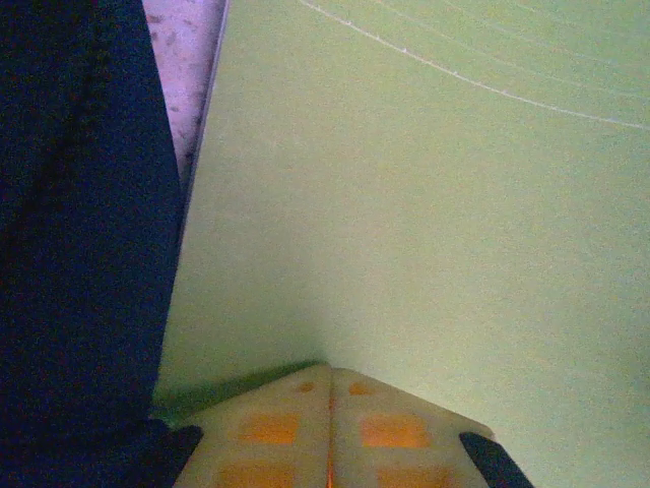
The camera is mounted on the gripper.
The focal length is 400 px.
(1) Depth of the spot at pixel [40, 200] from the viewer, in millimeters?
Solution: It's 63 mm away.
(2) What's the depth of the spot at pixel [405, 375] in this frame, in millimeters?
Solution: It's roughly 101 mm from the lens.
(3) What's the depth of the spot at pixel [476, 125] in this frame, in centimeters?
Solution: Depth: 10.2 cm.
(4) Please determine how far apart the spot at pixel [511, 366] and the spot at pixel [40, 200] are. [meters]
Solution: It comes to 0.122 m.
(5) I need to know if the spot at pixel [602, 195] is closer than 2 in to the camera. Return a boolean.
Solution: false
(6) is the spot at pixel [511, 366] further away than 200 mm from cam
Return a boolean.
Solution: false
